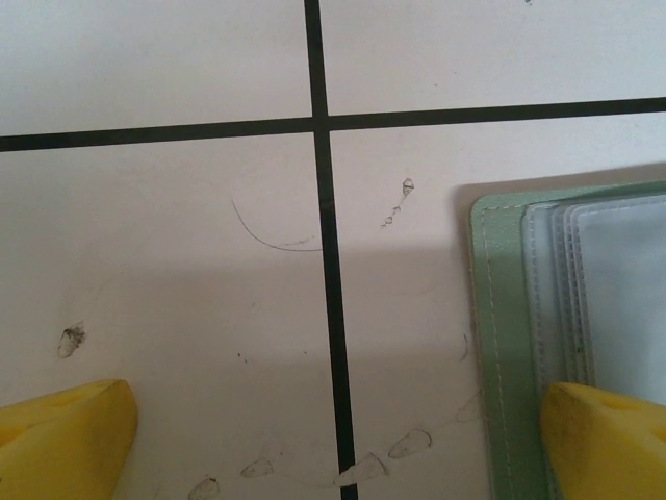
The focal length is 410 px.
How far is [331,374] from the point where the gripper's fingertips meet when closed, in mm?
7

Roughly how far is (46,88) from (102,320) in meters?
0.06

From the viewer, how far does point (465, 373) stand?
0.323 ft

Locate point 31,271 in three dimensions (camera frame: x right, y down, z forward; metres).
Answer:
(-0.072, 0.005, 0.097)

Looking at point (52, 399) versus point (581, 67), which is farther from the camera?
point (581, 67)

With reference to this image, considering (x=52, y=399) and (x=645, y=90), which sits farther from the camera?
(x=645, y=90)

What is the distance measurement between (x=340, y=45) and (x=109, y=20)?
0.195ft

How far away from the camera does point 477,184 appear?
0.338ft

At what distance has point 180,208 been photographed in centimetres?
10.0

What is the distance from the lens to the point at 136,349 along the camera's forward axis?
3.80 inches

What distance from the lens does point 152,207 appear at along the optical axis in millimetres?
100

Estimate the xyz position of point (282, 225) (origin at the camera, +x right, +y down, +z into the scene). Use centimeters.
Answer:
(-1.2, -0.7, 10.1)

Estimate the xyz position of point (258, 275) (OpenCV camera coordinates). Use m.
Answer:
(-0.017, 0.006, 0.099)

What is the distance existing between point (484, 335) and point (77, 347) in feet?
0.32

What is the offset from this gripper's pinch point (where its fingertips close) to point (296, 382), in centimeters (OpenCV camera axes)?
(-1.0, -0.3, 0.3)

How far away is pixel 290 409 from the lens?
0.316ft

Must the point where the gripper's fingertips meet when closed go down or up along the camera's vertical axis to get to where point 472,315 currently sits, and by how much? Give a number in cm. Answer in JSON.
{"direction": "up", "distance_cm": 1.9}

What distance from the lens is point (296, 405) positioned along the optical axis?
9.7cm

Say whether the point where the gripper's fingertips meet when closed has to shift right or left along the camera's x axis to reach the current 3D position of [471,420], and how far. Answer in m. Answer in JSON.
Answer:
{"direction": "right", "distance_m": 0.032}

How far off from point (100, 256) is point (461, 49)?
0.344ft

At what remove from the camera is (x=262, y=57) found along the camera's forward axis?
0.10m

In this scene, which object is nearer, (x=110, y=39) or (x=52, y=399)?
(x=52, y=399)

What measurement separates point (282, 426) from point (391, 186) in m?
0.06

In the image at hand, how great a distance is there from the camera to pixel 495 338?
99mm

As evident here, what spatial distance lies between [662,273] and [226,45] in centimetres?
12.2
